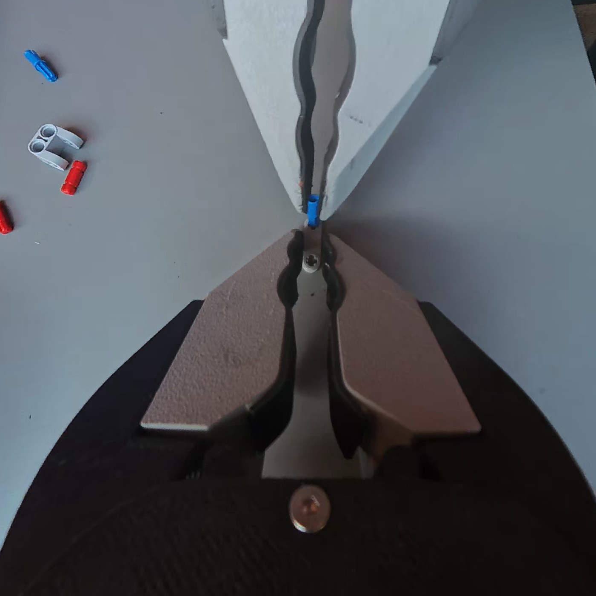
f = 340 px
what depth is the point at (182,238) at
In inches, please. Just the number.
6.0

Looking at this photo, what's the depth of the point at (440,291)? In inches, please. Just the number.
5.9

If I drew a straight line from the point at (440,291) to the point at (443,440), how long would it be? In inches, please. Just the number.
3.9

